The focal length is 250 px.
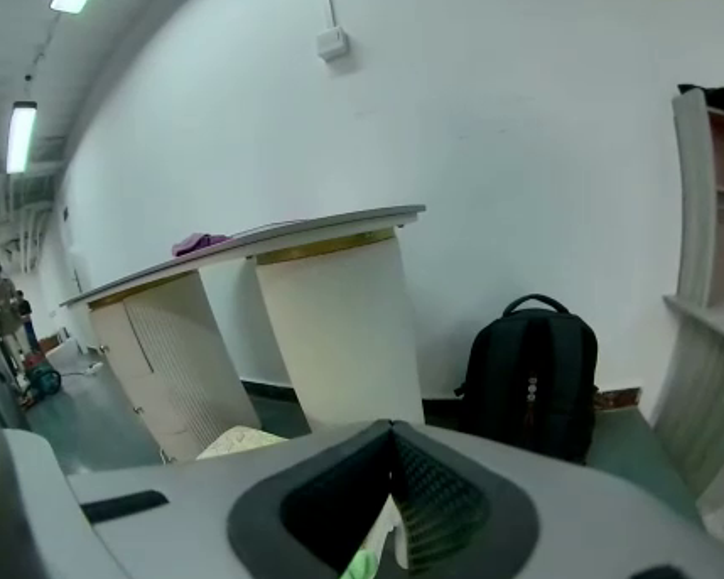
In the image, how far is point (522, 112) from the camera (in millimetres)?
516

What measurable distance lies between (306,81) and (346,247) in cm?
70.5

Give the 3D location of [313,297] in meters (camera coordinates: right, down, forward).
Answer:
(-0.074, 0.013, 0.386)

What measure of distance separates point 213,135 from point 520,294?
1.251m

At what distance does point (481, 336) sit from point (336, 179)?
61.2 cm

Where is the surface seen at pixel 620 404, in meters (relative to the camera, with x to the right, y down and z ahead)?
(0.896, 0.399, 0.582)

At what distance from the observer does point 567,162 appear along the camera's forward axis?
50.9 cm

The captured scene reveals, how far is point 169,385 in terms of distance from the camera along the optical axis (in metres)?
0.657

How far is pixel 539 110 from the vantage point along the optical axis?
1.631 feet

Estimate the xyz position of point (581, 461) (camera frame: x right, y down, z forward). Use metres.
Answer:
(0.570, 0.455, 0.445)

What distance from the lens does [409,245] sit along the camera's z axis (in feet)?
2.407

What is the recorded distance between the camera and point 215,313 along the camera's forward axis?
1186mm

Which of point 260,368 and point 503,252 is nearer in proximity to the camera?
point 503,252

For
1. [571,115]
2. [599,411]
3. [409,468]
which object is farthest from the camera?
[599,411]

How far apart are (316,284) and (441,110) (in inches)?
23.27

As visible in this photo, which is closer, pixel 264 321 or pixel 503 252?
pixel 503 252

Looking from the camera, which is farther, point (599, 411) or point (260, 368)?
point (260, 368)

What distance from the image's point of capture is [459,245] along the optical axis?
2.231ft

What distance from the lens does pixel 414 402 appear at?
0.502 m

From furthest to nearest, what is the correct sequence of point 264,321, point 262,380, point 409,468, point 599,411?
point 262,380 > point 264,321 > point 599,411 > point 409,468

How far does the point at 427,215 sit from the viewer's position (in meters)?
0.689

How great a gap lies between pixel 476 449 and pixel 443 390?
845 mm

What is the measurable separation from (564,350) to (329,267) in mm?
503
